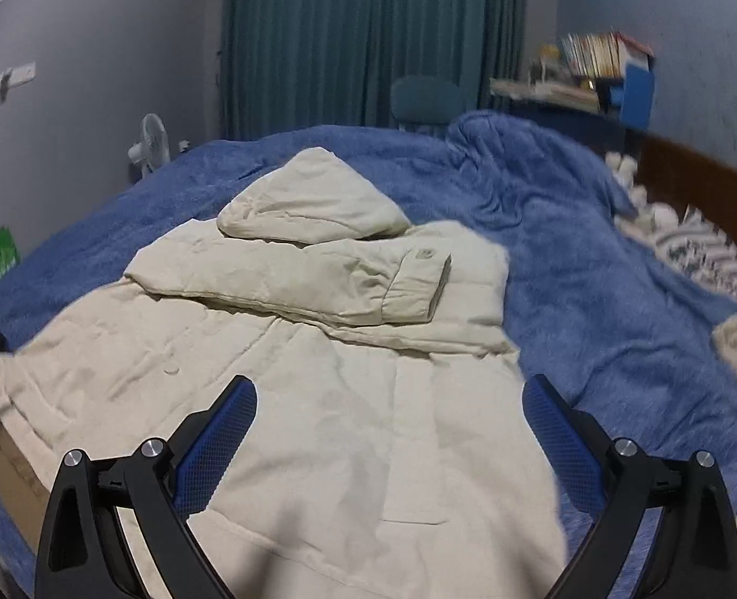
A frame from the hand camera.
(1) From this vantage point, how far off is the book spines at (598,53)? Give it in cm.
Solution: 91.5 cm
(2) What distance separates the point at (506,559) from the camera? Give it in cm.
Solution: 12.3 cm
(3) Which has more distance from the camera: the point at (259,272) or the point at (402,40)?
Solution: the point at (402,40)
